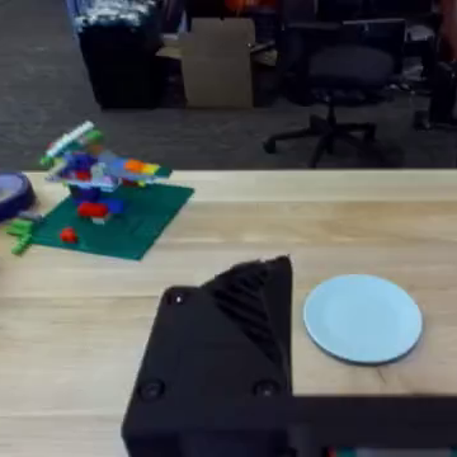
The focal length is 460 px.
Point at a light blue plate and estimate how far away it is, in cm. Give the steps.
Position in the image: (362, 311)
Opposite edges: (304, 319), (422, 319)
Apparent size = 422 - 304 = 118 px
Actual size: about 11.5 cm
Distance from the camera = focal length * actual size / apparent size = 460 * 11.5 / 118 = 44.8 cm
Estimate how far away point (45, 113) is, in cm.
320.4
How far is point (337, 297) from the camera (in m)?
0.48
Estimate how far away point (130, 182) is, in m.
0.66
